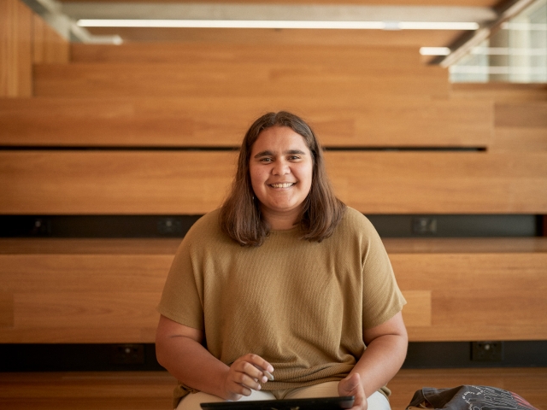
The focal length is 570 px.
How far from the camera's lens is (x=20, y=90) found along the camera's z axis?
2.51 meters

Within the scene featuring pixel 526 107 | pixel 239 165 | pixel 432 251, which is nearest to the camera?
pixel 239 165

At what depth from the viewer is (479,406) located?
101 centimetres

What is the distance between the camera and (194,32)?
498cm

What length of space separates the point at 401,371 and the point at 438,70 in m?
1.63

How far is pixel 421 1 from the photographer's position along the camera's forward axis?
4.29 metres

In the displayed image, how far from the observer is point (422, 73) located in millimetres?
2823

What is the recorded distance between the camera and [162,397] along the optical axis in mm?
1492

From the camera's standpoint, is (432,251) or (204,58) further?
(204,58)

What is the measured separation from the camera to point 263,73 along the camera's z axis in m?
2.65

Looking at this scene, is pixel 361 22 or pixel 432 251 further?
pixel 361 22

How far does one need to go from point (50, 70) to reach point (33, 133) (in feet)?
2.12

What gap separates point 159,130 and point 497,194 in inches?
49.2

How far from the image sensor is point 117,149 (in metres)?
2.21

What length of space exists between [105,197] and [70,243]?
206 millimetres

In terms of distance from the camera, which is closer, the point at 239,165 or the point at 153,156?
the point at 239,165

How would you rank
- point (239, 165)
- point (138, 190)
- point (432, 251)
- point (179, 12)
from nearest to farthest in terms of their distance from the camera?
point (239, 165) → point (432, 251) → point (138, 190) → point (179, 12)

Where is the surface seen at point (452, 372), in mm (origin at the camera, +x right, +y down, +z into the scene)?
(509, 477, 1617)

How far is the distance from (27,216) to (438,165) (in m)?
1.47

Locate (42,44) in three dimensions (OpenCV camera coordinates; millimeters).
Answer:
(-1112, -771, 2778)

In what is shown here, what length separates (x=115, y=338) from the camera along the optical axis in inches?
62.6

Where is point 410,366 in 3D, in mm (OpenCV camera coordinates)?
(398, 469, 1651)

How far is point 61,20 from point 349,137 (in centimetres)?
277
